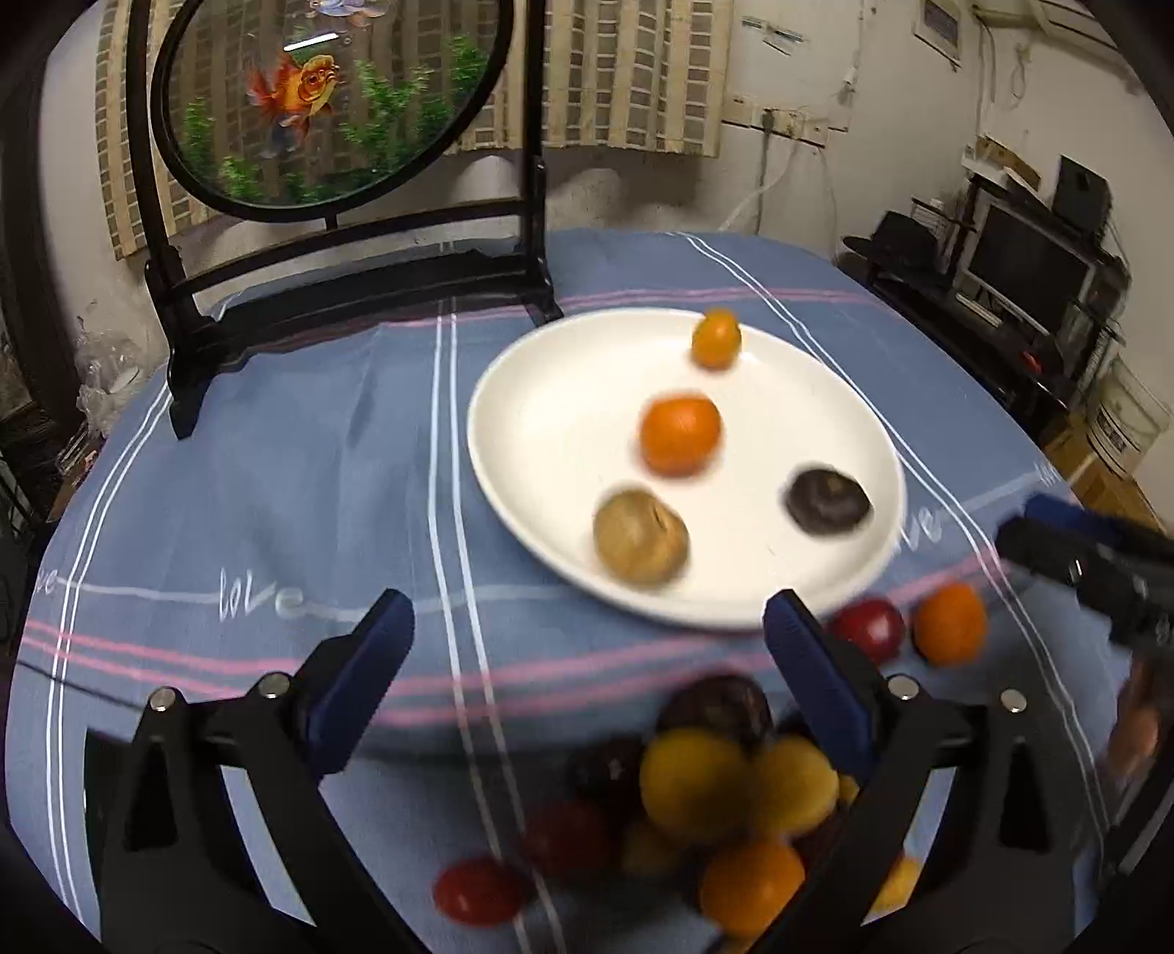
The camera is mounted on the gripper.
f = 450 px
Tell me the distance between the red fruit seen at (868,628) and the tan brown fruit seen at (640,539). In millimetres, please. ~109 mm
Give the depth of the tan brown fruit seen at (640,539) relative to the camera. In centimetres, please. ~18.2 cm
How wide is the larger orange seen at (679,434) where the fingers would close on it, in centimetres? ~4.3 cm
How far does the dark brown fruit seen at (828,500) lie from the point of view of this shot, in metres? ~0.211 m
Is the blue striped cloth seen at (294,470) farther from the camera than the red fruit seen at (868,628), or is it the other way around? the blue striped cloth
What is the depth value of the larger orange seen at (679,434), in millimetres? ~220 mm
